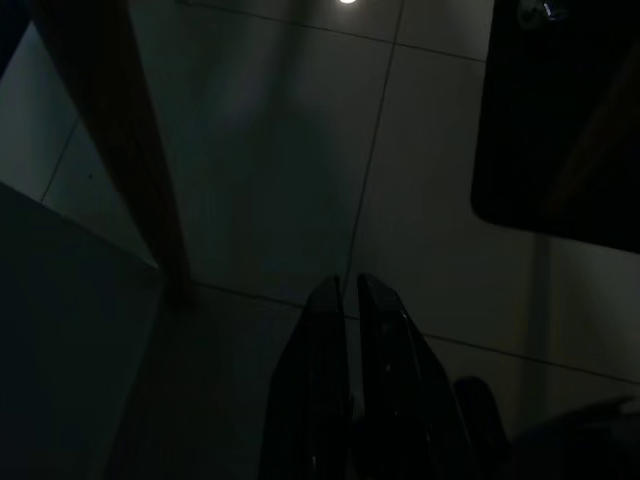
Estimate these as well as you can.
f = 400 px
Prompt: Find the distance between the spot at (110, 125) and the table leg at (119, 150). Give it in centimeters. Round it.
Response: about 3 cm

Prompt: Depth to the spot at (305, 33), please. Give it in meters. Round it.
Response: about 0.89 m

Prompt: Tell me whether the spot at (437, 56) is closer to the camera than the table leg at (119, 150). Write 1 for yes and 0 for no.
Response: 0

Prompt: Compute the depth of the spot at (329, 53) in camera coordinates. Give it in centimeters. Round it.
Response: about 87 cm

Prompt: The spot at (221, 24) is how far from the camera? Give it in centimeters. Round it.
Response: about 89 cm

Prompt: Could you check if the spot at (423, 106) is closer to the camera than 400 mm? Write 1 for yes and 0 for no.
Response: 0

